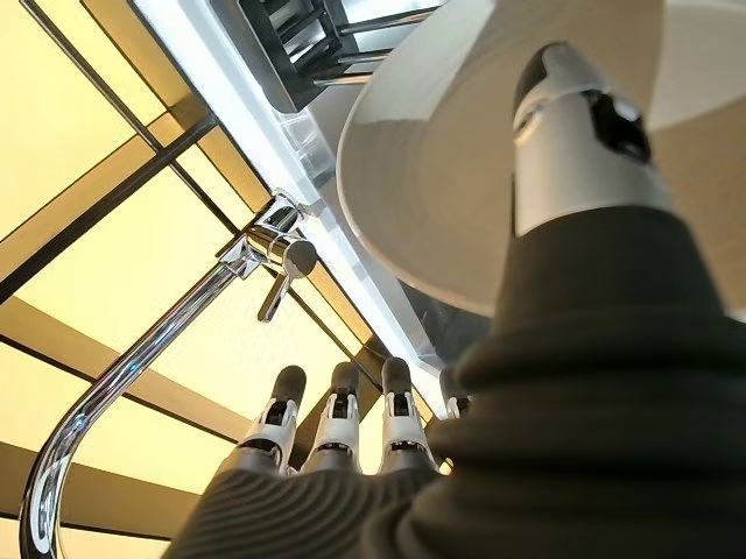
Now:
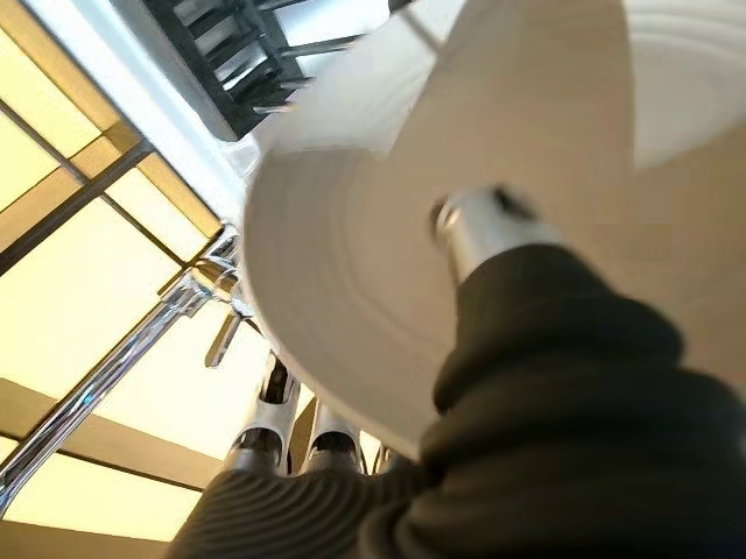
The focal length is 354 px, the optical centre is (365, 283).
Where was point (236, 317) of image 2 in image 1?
[286, 277]
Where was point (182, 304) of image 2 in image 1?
[236, 267]
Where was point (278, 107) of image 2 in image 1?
[336, 80]
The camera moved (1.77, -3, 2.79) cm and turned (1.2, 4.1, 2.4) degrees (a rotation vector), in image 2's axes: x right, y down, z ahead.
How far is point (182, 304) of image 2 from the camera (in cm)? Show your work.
In image 1: (236, 267)
Lens distortion: small
Corrected for the turn = (236, 267) rotated by (-1.2, -4.1, -2.4) degrees = (206, 280)
Parallax in x = 206 - 182 = 24 px
Pixels from centre = 206 - 365 = -159 px
Depth = (focal length * move right - pixels from centre * move ahead) / parallax = (354 * 1.77 - (-159) * 2.79) / 24 = (626.58 - (-443.61)) / 24 = 1070.19 / 24 = 44.6 cm
